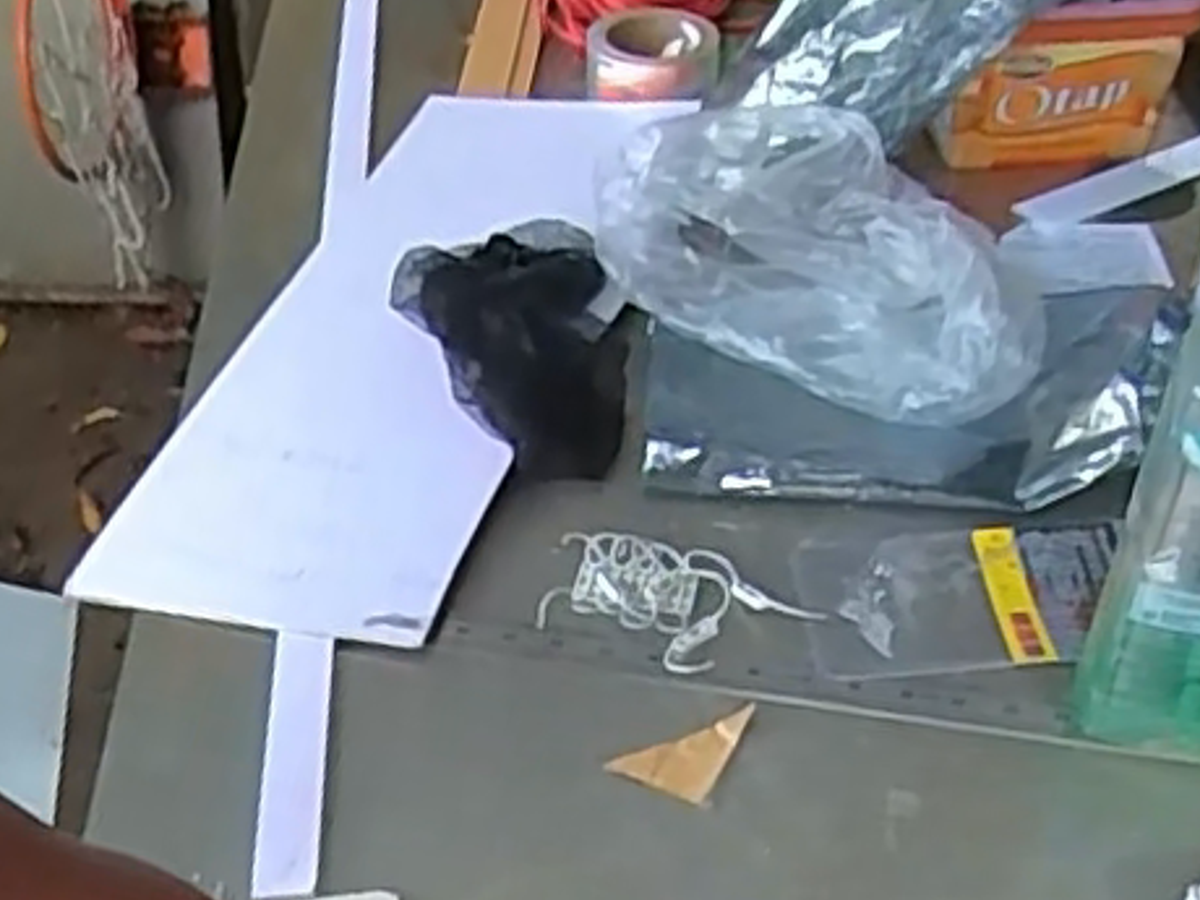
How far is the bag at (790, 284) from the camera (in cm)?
90.8
